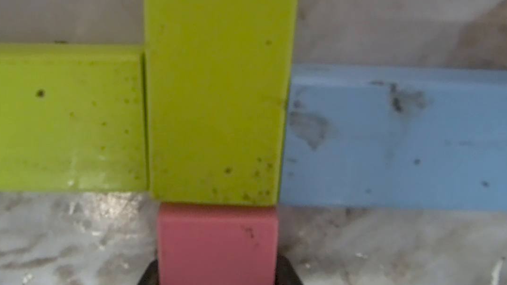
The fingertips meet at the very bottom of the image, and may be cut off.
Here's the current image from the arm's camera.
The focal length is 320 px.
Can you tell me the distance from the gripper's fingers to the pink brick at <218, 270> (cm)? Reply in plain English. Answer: I estimate 2.3 centimeters.
